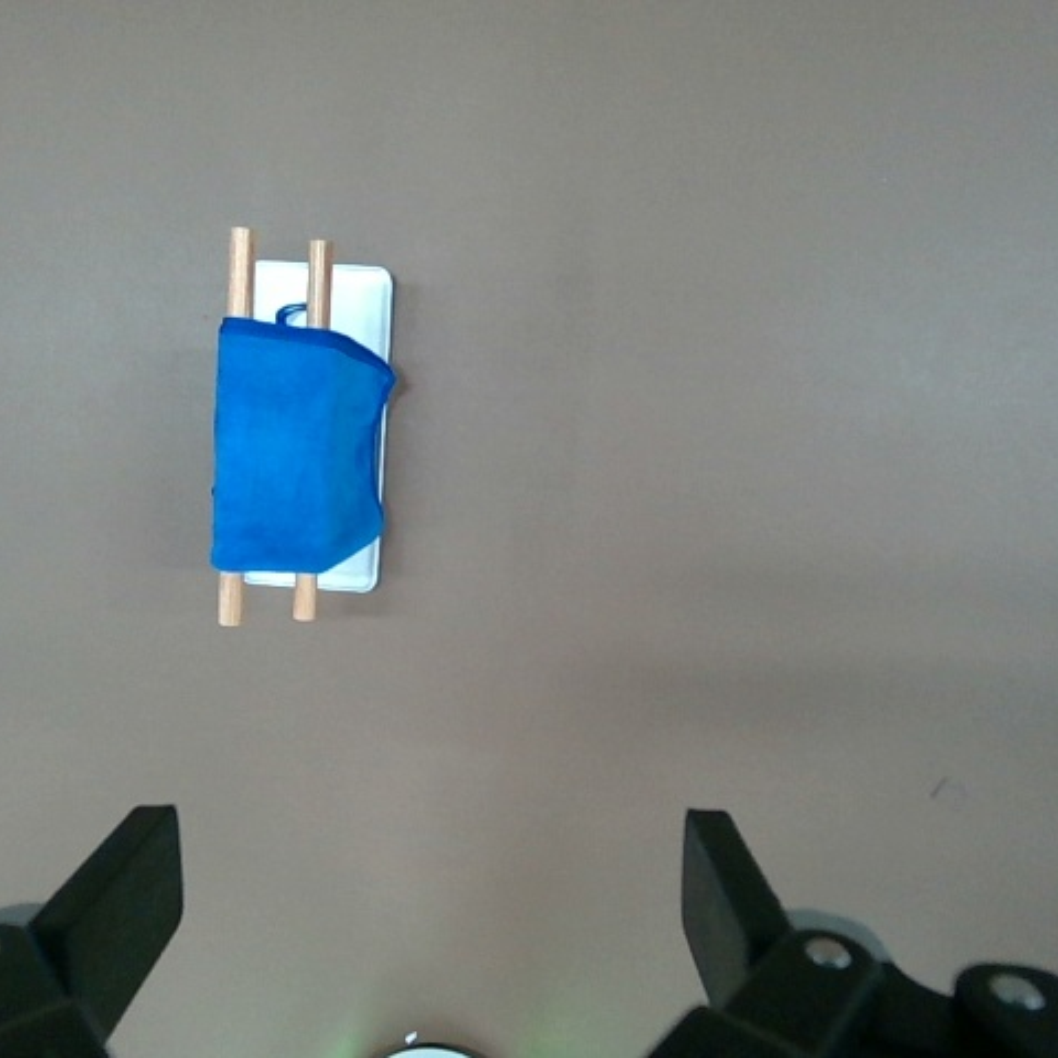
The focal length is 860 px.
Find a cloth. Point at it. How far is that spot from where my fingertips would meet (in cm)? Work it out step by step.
Where the fingertips would meet: at (431, 861), depth ≈ 16.4 cm
Cloth: at (305, 391), depth ≈ 52.6 cm
Forward = object depth - fingertip depth = 52.6 - 16.4 = 36.2 cm
Right of the fingertips ≈ -10.0 cm
Down from the fingertips ≈ -15.3 cm
Distance = sqrt(forward^2 + right^2 + down^2) = sqrt(36.2^2 + (-10.0)^2 + (-15.3)^2) = 40.6 cm
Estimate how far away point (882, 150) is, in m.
0.604
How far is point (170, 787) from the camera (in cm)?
68.7
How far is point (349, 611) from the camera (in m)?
0.663
